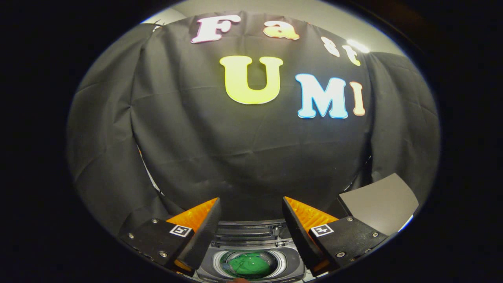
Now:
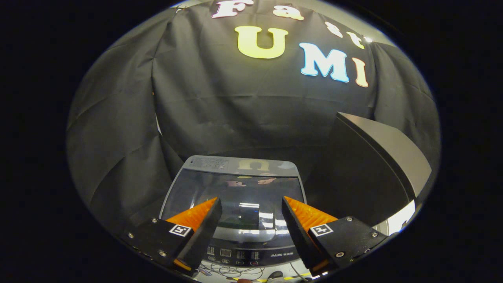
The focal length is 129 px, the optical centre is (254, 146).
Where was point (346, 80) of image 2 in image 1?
[345, 115]
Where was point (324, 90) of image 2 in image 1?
[322, 132]
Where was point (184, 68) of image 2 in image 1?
[168, 124]
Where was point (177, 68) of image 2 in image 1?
[160, 124]
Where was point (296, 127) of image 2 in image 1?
[294, 175]
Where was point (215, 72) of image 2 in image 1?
[204, 127]
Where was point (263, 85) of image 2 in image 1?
[259, 137]
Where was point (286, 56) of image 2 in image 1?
[282, 96]
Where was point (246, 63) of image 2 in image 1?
[238, 113]
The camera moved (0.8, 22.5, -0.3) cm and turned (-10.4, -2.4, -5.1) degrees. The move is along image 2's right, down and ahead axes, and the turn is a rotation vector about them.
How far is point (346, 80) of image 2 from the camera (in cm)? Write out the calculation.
Match in image 1: (345, 115)
Lens distortion: too large to triangulate
Depth by eye ≈ 59.8 cm
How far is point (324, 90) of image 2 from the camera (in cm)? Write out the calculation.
Match in image 1: (322, 132)
Lens distortion: too large to triangulate
Depth by eye ≈ 66.1 cm
